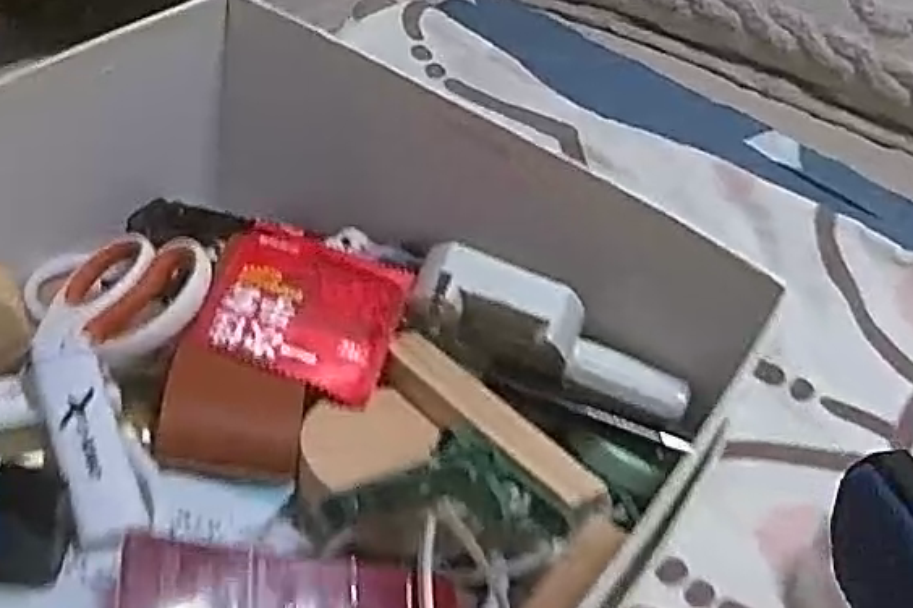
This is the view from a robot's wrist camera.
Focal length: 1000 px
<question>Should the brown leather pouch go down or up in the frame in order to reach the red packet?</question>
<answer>up</answer>
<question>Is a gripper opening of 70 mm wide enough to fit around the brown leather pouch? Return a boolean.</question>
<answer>true</answer>
